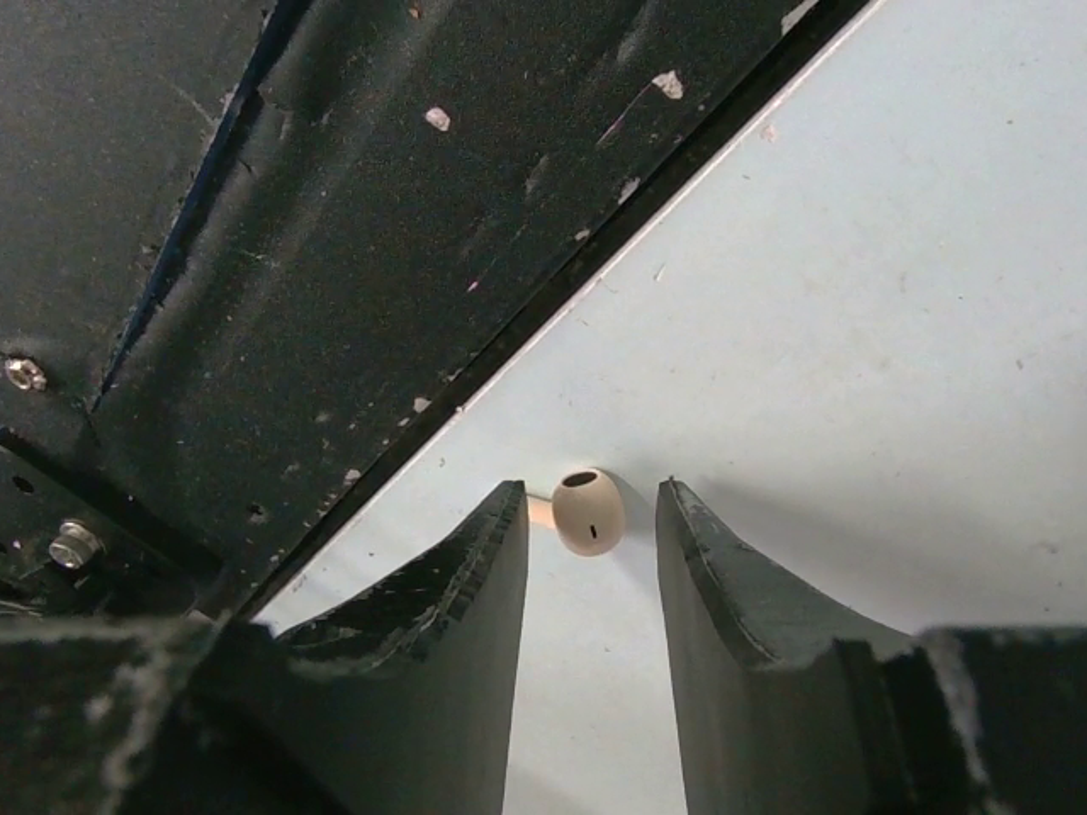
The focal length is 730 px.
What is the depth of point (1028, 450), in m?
0.132
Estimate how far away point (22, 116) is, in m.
0.137
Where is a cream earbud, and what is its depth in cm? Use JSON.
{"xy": [585, 513], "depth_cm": 15.7}
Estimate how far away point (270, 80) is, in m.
0.122
